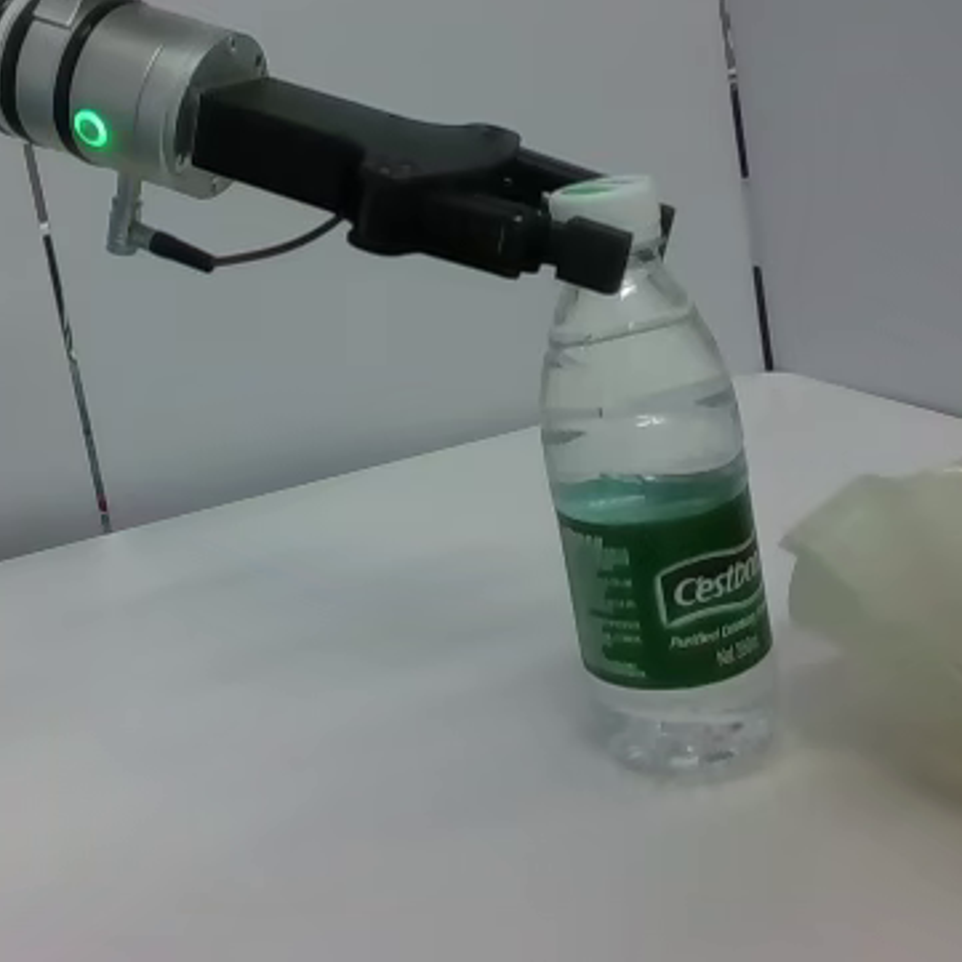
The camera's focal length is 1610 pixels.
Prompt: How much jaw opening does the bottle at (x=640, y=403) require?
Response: 6.1 centimetres

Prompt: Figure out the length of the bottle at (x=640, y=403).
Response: 18.6 centimetres

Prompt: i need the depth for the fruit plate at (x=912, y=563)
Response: 55.7 centimetres

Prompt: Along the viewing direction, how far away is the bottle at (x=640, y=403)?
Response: 48.7 centimetres

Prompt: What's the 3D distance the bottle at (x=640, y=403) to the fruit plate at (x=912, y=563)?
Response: 13.9 centimetres

